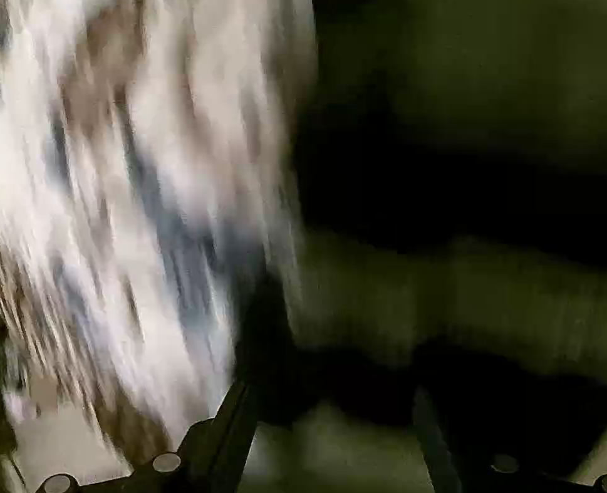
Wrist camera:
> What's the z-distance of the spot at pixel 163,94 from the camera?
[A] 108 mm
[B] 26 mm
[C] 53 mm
[A] 108 mm
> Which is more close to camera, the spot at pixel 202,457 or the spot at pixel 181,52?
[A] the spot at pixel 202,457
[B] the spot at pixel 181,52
[A] the spot at pixel 202,457
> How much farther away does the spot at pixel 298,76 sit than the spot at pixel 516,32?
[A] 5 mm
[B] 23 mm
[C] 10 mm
[B] 23 mm
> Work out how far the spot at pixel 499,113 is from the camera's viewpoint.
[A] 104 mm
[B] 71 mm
[B] 71 mm
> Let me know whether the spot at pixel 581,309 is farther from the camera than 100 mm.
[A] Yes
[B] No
[B] No
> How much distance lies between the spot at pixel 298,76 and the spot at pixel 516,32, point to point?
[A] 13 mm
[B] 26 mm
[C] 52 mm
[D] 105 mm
[C] 52 mm
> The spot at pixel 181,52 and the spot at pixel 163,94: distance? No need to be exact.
14 mm
